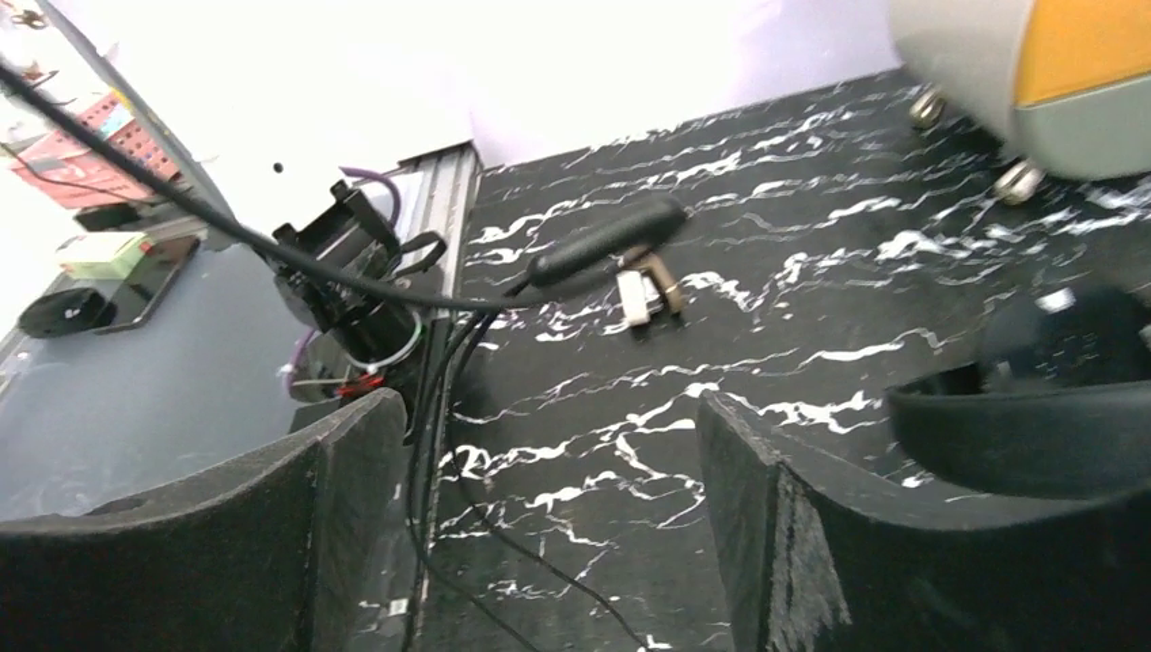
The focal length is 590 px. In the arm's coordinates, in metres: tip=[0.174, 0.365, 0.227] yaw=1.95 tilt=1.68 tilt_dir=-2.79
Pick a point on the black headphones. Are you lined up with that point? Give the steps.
Black headphones: pixel (1025, 424)
Where the gripper would land if lowered vertically: below the image
Error right in the image ~ 0.152 m
Error up in the image ~ 0.031 m
Image right, in the arm's axes = (cos(yaw), sin(yaw)) = (cos(1.95), sin(1.95)) = (-0.370, 0.929)
Image up, in the arm's axes = (-sin(yaw), cos(yaw)) = (-0.929, -0.370)
Move = error right * image right + error up * image up = 0.152 * (-0.370, 0.929) + 0.031 * (-0.929, -0.370) = (-0.085, 0.130) m
Target = tip + move = (0.174, 0.365) + (-0.085, 0.130) = (0.089, 0.495) m
Length of the move = sqrt((-0.085)**2 + 0.130**2) = 0.155 m
Lined up (within 0.02 m)? 0.155 >= 0.02, so no
